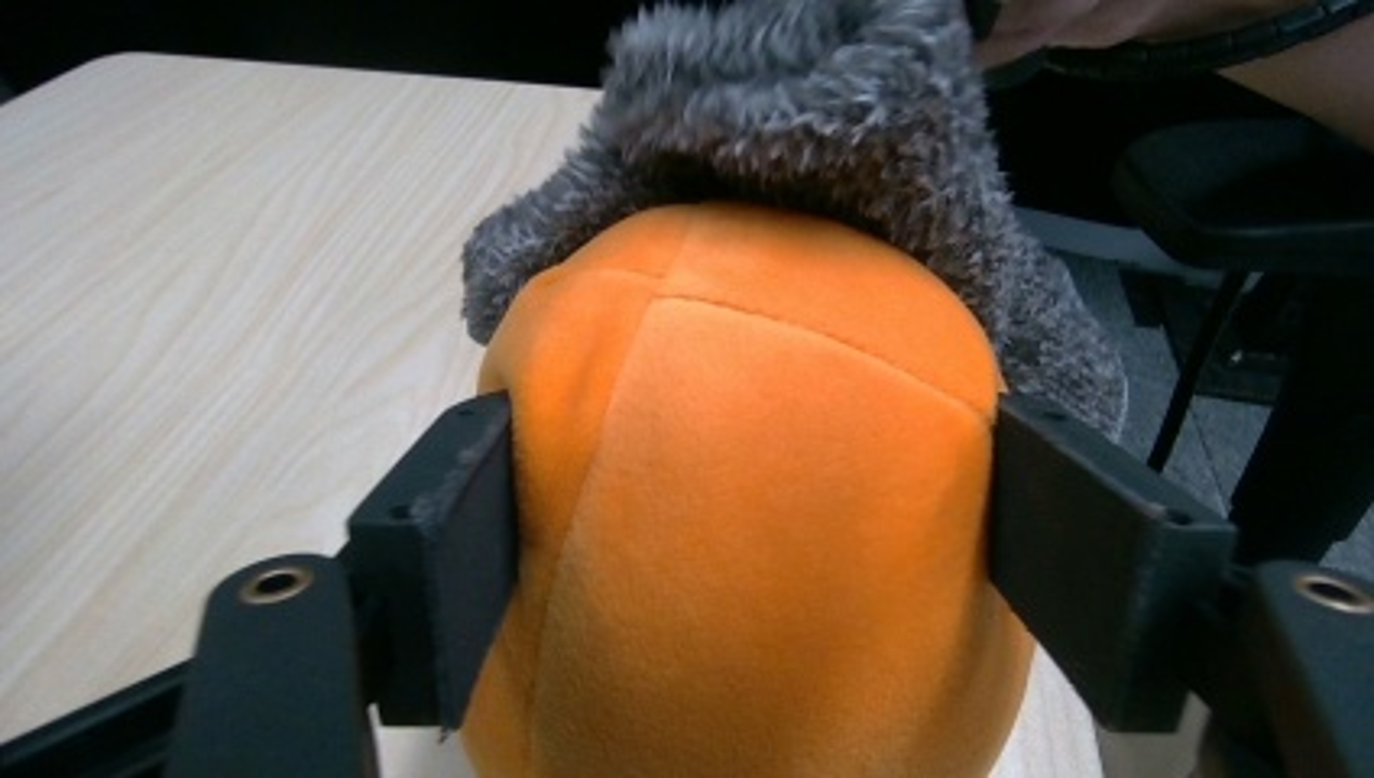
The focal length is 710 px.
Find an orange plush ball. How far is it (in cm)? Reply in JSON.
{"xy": [759, 627], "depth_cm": 8.0}
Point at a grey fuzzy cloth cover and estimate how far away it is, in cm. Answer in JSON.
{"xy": [795, 105], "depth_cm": 10.4}
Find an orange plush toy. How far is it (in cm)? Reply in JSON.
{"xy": [785, 283], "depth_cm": 8.7}
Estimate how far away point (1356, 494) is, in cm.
40.8
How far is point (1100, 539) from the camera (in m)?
0.071
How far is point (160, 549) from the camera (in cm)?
22.1
